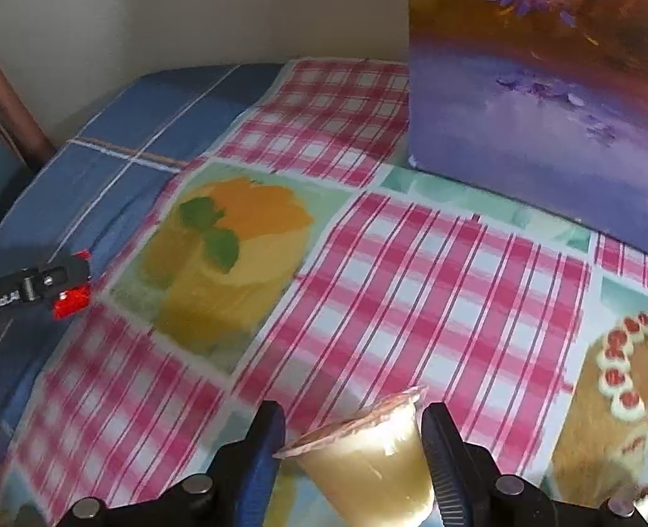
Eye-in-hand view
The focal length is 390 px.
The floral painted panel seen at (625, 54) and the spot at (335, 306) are seventeen centimetres apart.
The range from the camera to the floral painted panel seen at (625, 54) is ten centimetres.
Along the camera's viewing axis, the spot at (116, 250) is twenty-four centimetres out.
